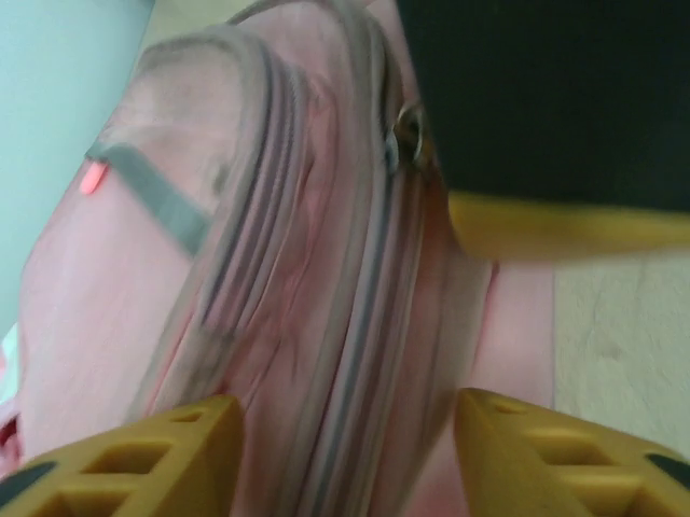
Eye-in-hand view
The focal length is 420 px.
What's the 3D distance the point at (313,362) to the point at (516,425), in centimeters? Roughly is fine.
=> ~4 cm
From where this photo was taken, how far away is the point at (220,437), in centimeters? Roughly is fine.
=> ~8 cm
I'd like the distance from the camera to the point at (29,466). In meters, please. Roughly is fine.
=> ~0.06 m
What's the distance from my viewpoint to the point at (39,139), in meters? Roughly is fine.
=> ~0.50 m
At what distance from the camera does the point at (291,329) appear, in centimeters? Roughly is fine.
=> ~9 cm
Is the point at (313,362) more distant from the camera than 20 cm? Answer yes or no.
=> no
